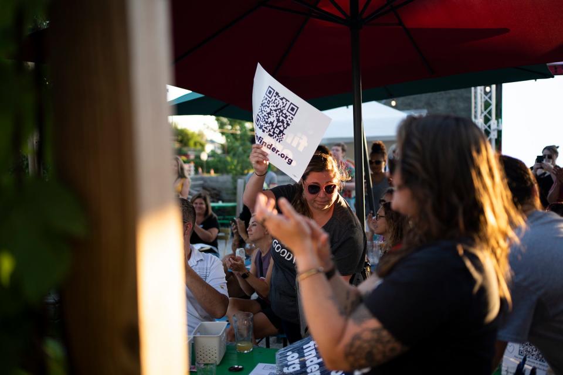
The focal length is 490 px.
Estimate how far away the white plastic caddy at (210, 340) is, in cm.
232.8
